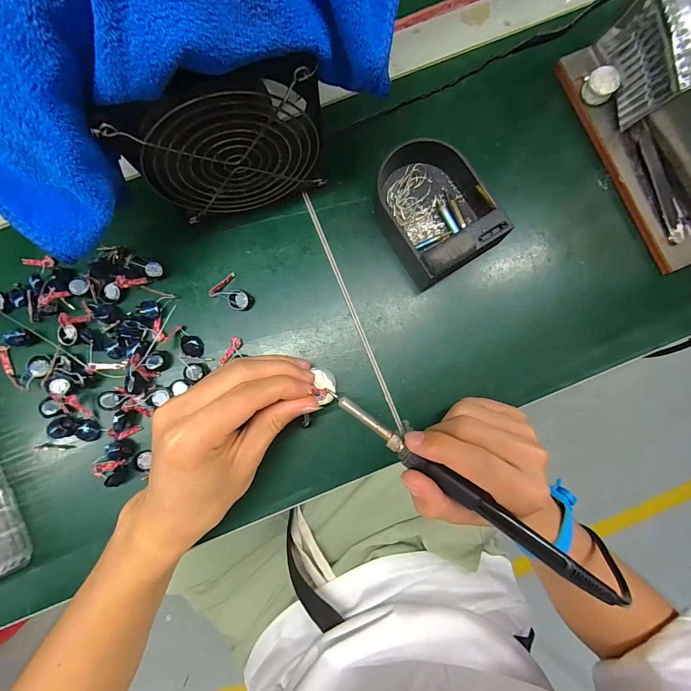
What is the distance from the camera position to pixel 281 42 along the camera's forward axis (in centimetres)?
16.0

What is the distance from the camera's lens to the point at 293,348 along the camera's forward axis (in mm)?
282

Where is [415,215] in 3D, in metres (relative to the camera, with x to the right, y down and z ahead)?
(0.056, -0.105, 0.282)

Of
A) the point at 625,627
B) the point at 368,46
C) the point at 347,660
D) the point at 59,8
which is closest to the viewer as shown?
the point at 59,8

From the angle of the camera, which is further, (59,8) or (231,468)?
(231,468)

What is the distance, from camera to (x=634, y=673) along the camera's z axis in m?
0.274

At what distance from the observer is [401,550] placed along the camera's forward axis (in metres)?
0.437

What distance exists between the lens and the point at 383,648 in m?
0.353

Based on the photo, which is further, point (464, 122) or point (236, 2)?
point (464, 122)

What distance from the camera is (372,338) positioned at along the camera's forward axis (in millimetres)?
284

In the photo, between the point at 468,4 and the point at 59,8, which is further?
the point at 468,4

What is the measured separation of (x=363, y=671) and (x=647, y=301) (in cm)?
41.2

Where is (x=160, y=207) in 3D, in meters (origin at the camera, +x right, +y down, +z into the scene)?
(-0.157, -0.117, 0.297)

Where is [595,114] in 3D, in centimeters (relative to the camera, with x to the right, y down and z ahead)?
(20.7, -19.1, 28.9)

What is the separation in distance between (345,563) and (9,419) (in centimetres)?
36.7

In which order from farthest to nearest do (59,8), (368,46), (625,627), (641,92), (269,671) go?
(269,671) > (625,627) > (641,92) > (368,46) > (59,8)

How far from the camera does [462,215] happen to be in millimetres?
282

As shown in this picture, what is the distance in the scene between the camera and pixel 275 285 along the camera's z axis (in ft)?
0.945

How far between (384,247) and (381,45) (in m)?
0.132

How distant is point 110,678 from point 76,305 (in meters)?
0.270

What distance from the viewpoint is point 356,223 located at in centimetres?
29.2

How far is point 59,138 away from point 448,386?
28.1 cm

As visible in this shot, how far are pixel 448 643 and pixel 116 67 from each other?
0.520m
